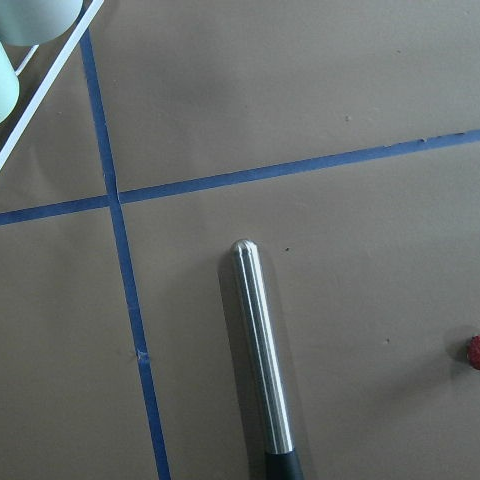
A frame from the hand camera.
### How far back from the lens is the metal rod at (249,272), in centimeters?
roughly 37.6 centimeters

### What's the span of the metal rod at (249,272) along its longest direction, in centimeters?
roughly 17.4 centimeters

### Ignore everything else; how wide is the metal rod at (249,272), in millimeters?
roughly 19 millimeters

